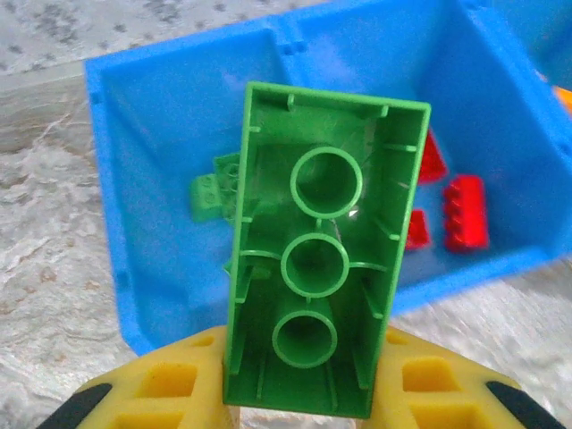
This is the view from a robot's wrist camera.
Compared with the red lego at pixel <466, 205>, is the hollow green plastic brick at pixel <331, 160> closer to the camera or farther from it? Closer.
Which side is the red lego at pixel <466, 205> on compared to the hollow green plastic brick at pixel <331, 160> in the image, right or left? Right.
